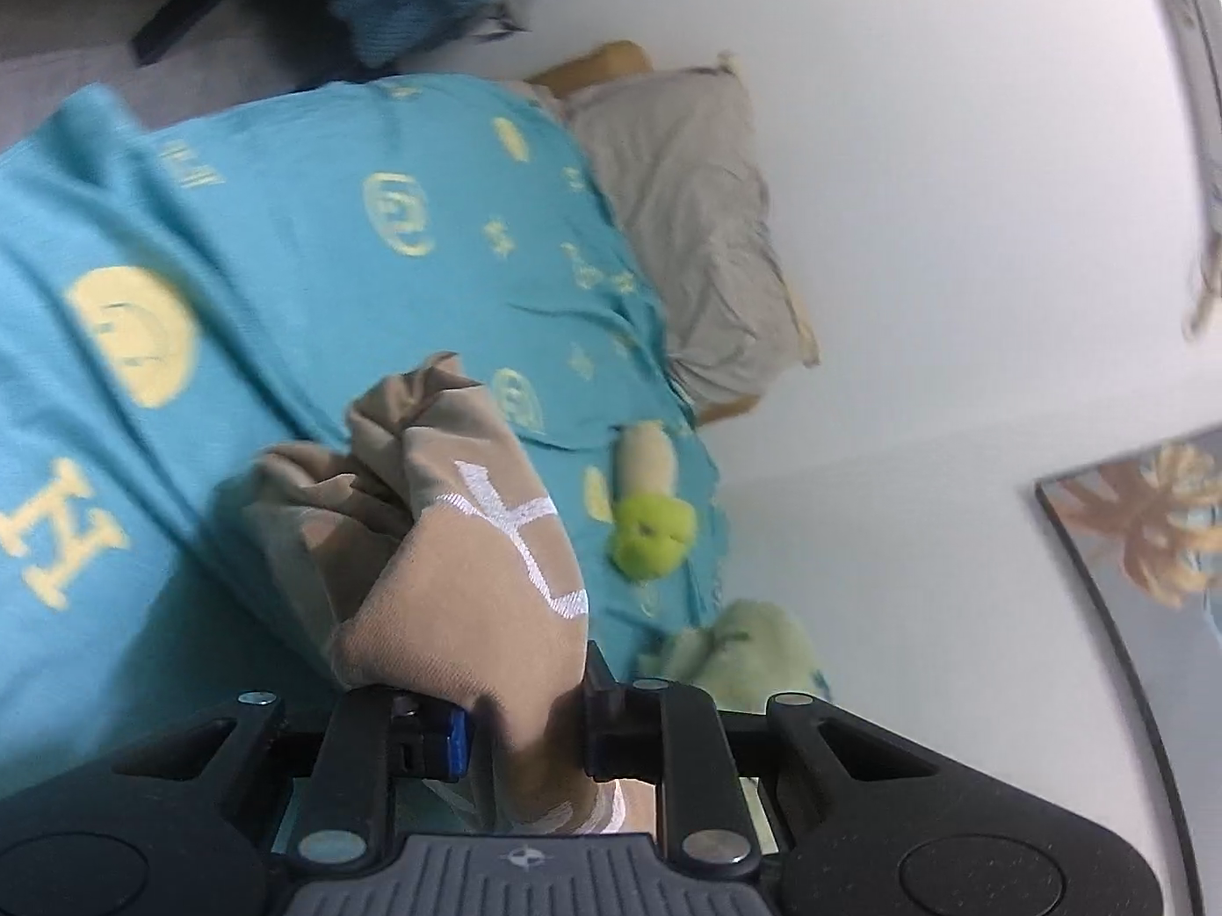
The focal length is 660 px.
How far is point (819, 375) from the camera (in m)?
1.421
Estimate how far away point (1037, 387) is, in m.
1.268
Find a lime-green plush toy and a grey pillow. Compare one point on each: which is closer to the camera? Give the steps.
Lime-green plush toy: at (654, 527), depth ≈ 75.6 cm
Grey pillow: at (668, 143), depth ≈ 102.2 cm
Compare the depths: 75.6 < 102.2
Answer: lime-green plush toy
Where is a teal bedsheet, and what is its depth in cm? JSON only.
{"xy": [63, 349], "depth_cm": 21.1}
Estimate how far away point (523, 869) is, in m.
0.058
